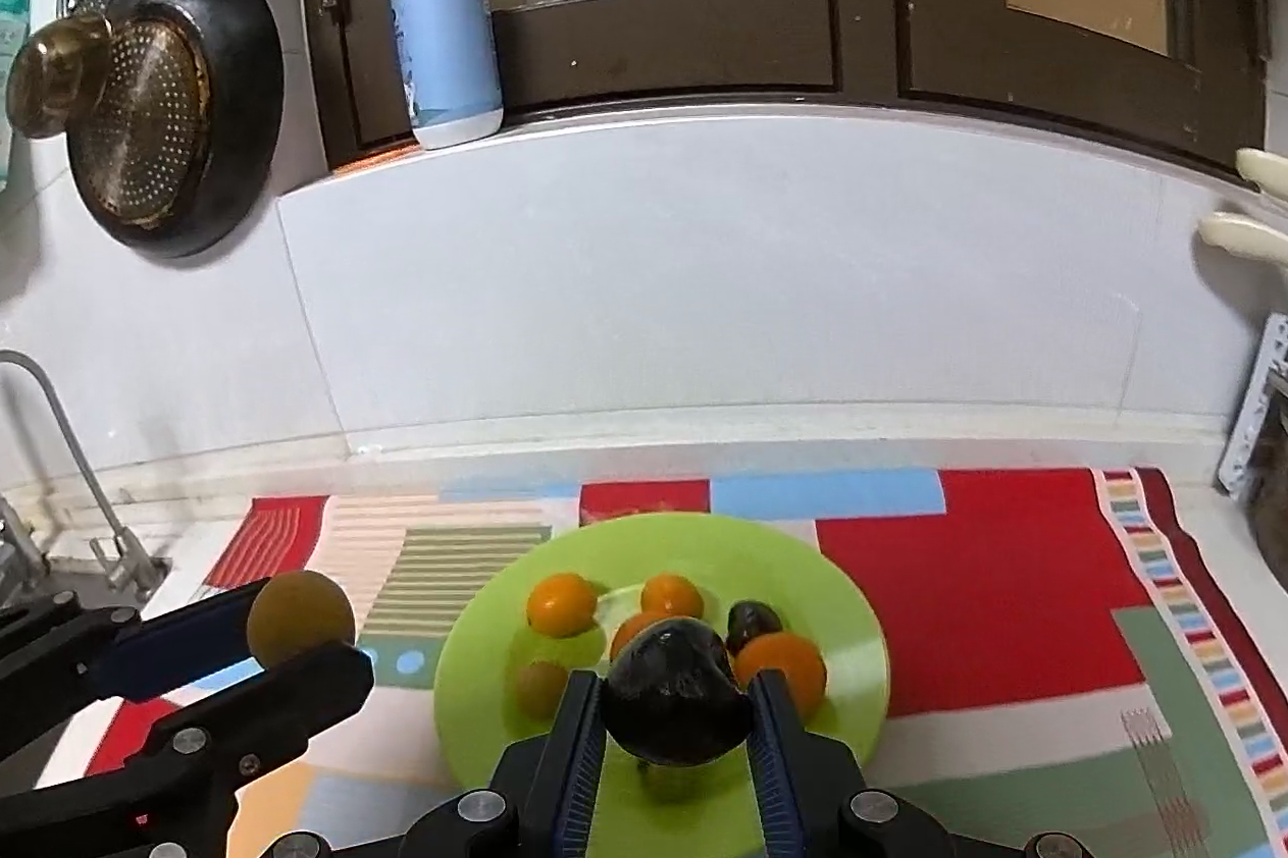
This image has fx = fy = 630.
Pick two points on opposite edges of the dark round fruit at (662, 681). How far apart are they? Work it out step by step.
Physical size: about 2.7 cm
Endpoints: (640, 632), (700, 764)
Apparent size = sqrt((700 - 640)^2 + (764 - 632)^2) = 145 px
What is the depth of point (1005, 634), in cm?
30.4
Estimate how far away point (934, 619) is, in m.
0.32
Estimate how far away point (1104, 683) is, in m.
0.27
